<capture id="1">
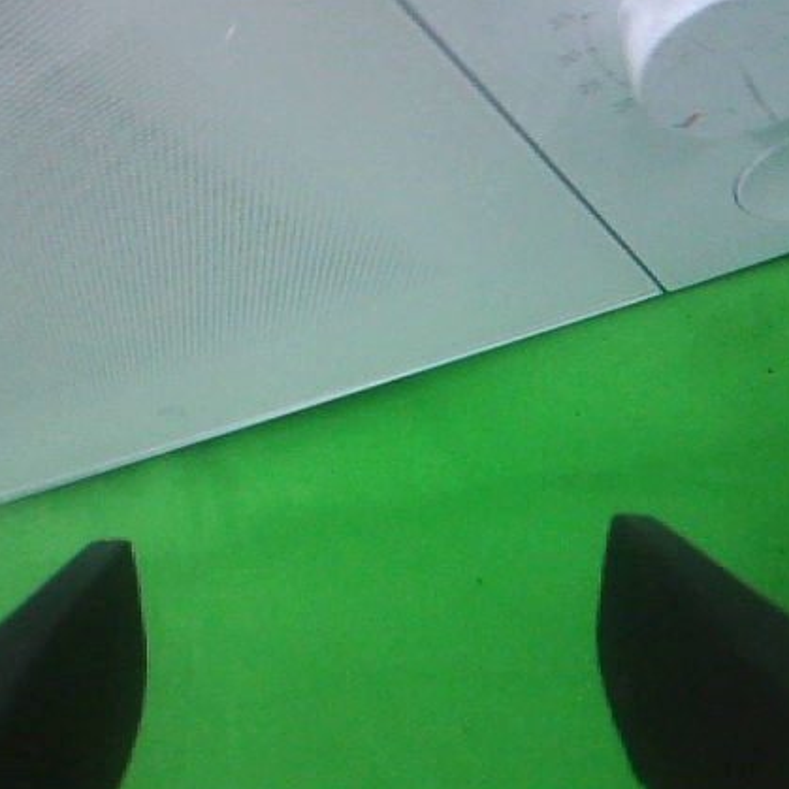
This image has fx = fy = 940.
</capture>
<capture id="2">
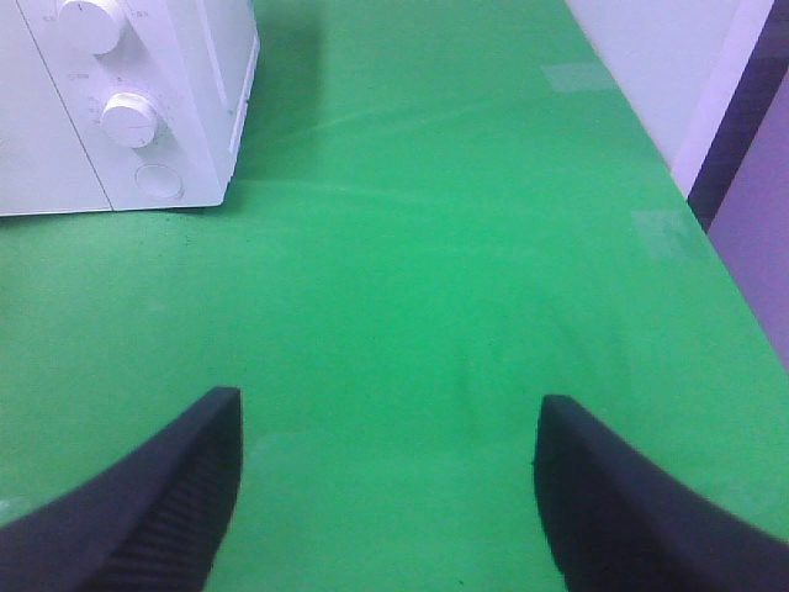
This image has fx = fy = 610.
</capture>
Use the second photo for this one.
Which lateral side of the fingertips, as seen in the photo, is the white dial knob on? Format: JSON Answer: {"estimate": "left"}
